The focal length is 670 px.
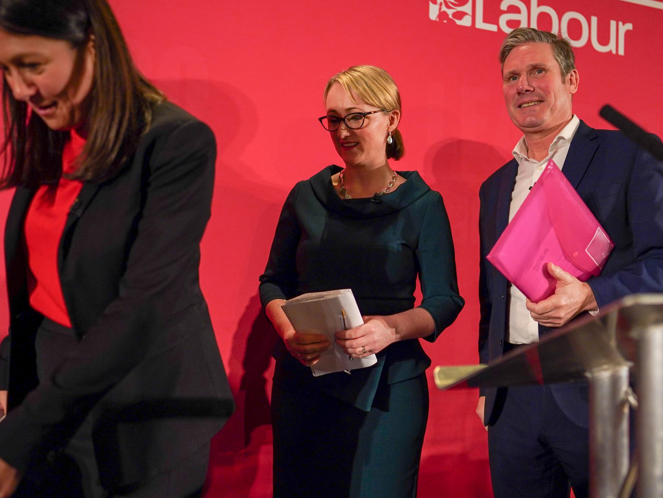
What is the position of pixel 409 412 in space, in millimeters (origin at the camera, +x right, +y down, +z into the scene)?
(222, 463, 1889)

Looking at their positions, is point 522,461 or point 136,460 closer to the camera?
point 136,460

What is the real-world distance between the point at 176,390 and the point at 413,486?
105 centimetres

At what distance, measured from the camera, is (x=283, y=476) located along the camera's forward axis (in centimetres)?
191

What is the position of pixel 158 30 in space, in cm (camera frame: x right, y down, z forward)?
(-56, -71, 218)

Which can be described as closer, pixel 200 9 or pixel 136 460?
pixel 136 460

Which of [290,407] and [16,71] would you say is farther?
[290,407]

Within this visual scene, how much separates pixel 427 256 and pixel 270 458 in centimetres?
94

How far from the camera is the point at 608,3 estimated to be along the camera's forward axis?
112 inches

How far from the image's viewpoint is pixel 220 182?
89.2 inches

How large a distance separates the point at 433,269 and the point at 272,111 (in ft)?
2.73

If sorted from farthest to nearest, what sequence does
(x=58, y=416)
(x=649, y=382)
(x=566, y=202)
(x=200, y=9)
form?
(x=200, y=9), (x=566, y=202), (x=58, y=416), (x=649, y=382)

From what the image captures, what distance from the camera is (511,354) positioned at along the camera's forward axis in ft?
2.79

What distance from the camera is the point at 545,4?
9.02 ft

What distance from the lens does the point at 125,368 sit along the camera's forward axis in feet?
3.35

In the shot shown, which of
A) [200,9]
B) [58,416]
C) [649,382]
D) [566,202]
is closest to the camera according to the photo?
[649,382]

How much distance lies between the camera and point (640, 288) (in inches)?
63.2

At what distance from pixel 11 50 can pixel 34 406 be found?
0.53 meters

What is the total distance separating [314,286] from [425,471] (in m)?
1.05

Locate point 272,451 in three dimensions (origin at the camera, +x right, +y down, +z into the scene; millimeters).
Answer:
(-208, 706, 2342)

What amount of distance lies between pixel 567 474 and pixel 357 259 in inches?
32.1

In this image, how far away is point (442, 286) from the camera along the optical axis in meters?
1.94

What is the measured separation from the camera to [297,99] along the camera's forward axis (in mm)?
2368
